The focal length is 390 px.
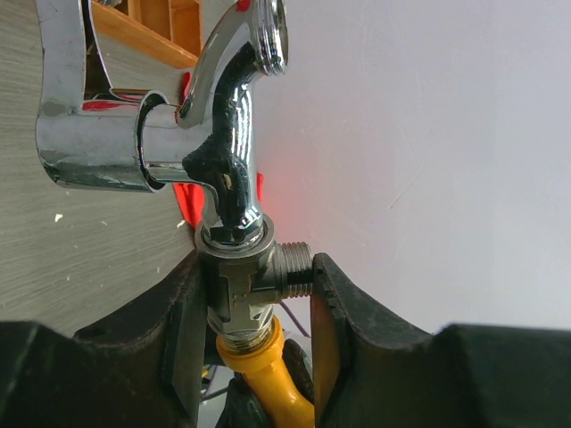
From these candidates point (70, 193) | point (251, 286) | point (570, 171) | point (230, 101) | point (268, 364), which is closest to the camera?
point (230, 101)

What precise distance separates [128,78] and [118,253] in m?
0.22

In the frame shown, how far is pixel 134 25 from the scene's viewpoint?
41.4 centimetres

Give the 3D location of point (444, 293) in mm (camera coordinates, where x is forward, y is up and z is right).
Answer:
(807, -163, 324)

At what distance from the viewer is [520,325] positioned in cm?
77.9

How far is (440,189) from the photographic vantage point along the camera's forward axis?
78.1cm

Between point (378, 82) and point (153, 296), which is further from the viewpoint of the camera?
point (378, 82)

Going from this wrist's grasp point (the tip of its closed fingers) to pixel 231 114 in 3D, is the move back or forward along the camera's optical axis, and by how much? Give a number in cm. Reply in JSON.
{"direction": "back", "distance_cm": 5.2}

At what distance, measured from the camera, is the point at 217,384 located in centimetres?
61.4

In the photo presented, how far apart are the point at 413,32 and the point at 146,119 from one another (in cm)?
77.8

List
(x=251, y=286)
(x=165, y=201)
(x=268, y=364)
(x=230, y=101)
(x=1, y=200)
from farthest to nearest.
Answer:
(x=165, y=201) > (x=1, y=200) > (x=268, y=364) > (x=251, y=286) > (x=230, y=101)

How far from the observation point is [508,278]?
77.3 centimetres

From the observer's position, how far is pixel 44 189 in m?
0.35

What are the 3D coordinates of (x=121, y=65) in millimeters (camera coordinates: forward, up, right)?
(460, 182, -201)

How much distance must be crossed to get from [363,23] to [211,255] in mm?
784

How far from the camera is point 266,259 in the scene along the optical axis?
116 millimetres

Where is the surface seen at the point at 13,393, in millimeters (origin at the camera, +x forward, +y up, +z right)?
(33, -16, -25)

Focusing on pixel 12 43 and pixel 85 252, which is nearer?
pixel 12 43

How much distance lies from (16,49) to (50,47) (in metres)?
0.31

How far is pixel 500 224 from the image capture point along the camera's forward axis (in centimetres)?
76.3

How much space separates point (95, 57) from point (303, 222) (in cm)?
76.8

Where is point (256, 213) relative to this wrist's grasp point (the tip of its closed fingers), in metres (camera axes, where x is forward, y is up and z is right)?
(-0.038, 0.019, 0.004)

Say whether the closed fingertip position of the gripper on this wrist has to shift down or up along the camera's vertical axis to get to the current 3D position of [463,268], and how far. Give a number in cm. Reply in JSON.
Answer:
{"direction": "down", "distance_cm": 9.1}

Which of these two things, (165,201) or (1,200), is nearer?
(1,200)

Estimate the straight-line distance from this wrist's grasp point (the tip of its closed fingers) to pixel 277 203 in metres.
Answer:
0.72

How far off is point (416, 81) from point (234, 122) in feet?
2.47

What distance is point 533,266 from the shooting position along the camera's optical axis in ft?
2.49
